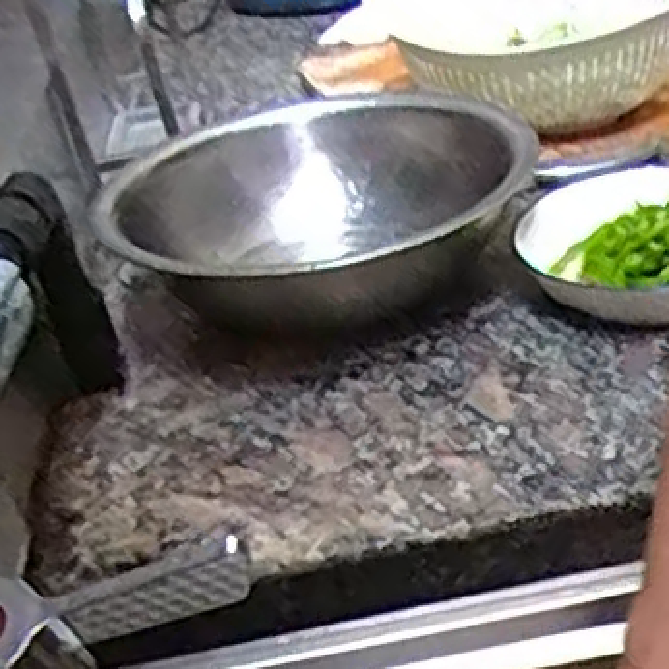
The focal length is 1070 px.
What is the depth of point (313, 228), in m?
0.670
